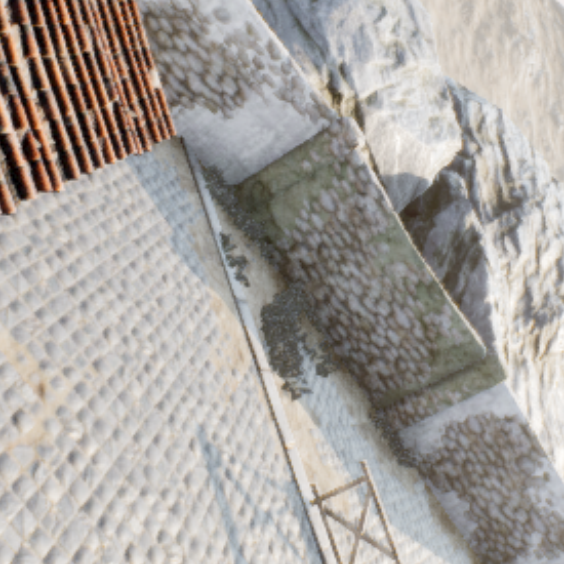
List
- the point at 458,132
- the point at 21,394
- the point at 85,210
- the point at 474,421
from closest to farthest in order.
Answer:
the point at 21,394 < the point at 85,210 < the point at 474,421 < the point at 458,132

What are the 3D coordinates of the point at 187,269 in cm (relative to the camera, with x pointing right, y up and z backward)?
(-160, 27, -1194)

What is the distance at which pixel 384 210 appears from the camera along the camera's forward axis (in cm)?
1407

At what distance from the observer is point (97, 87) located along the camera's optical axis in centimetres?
543

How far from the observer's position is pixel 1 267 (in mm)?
8431

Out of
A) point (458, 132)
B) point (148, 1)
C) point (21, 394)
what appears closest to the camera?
point (21, 394)

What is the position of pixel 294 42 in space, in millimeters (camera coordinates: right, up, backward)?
(308, 5294, -14009)

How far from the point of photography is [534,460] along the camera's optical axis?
15.6 metres

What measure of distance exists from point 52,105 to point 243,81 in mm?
9056

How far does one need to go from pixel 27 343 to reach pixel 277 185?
24.0 feet

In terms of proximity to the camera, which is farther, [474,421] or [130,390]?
[474,421]

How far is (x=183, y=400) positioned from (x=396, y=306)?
250 inches

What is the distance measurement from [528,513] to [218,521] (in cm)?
989

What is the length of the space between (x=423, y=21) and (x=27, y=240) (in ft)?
47.0

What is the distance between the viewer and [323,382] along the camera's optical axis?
14.3 m

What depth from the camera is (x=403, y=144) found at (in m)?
16.2

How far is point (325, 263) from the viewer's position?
48.7 ft

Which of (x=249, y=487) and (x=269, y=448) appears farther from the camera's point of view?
(x=269, y=448)

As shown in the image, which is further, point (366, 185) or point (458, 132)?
point (458, 132)

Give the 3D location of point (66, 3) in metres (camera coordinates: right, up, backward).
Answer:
(-1.67, 2.22, -5.21)

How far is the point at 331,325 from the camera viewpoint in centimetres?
1541

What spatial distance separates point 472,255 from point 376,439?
5.64 metres

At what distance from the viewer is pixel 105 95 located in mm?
5485
